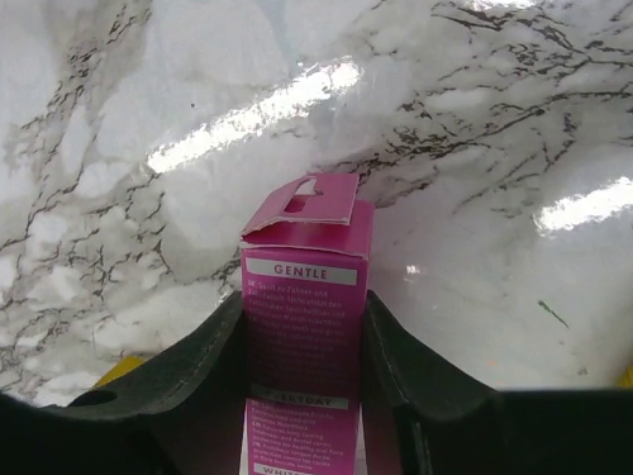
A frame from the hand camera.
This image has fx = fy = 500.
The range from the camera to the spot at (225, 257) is 7.7 in.
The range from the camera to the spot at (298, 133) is 6.7 in.
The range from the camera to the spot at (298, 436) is 5.4 in.
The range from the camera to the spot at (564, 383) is 6.9 in.
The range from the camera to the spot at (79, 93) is 7.5 in.
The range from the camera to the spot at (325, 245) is 4.6 in.
